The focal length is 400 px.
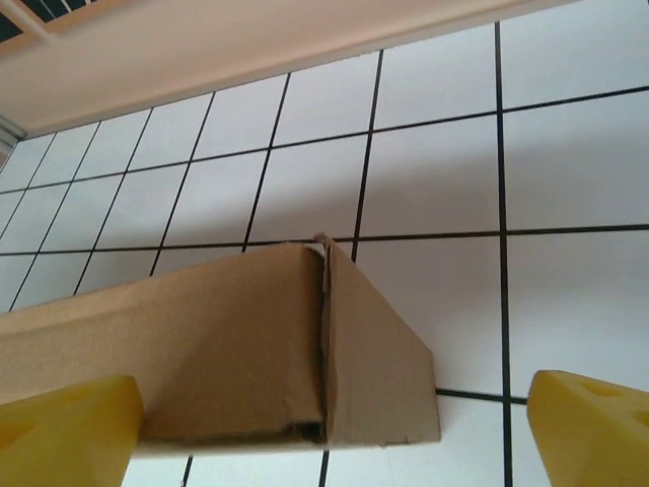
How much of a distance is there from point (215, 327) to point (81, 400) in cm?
3.4

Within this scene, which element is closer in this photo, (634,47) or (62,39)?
(634,47)

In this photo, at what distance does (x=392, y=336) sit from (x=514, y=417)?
10.4 cm

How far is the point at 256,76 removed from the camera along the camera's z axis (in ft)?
1.440

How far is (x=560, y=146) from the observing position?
26.2cm

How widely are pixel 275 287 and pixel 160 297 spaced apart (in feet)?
0.129

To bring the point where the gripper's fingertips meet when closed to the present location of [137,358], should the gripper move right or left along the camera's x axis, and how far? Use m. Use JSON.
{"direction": "left", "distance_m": 0.053}

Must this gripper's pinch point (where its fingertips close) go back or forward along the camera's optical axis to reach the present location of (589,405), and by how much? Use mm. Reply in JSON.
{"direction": "back", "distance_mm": 21}

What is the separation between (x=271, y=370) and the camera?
0.299ft

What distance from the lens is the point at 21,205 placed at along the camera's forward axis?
1.756ft

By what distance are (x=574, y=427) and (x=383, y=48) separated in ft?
1.215

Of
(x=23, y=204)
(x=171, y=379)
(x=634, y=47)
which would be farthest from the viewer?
(x=23, y=204)

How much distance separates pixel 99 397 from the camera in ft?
0.260

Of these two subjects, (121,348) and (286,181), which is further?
(286,181)

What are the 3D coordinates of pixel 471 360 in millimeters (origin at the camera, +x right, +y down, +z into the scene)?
(84, 65, 229)

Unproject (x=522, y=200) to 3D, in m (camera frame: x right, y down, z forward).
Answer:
(0.128, -0.031, 0.257)

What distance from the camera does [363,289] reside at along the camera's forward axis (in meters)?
0.133

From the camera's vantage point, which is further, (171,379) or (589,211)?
(589,211)

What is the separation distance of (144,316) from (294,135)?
0.284 metres

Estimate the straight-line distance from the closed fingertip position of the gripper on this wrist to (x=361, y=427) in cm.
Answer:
2.3

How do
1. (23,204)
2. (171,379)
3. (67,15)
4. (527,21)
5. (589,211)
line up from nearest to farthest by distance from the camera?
1. (171,379)
2. (589,211)
3. (527,21)
4. (67,15)
5. (23,204)

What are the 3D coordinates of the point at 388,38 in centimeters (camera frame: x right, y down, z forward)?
(6.1, -19.8, 37.7)

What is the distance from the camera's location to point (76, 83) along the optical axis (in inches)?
21.31

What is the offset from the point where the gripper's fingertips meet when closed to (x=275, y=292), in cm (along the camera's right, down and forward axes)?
(-1.5, -2.3, 0.9)

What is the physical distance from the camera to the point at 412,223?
11.12 inches

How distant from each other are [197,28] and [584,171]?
401mm

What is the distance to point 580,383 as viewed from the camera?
0.264 ft
